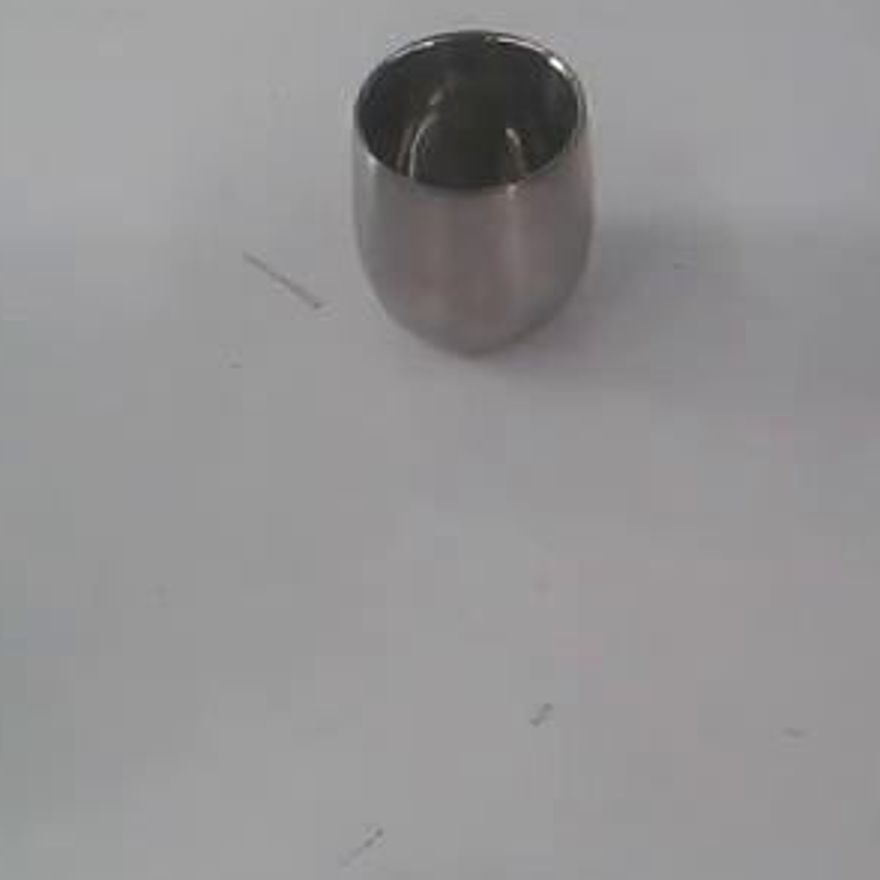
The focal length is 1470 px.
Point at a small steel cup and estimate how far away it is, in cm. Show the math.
Position in the image: (468, 121)
Edge pixels: (354, 191), (591, 191)
Size in the image = 591 - 354 = 237 px
True size ≈ 7.0 cm
Depth = focal length · true size / size in the image = 1470 · 7.0 / 237 = 43.4 cm
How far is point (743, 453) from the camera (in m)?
0.450
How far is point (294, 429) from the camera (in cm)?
46.8
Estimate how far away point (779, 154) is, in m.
0.510
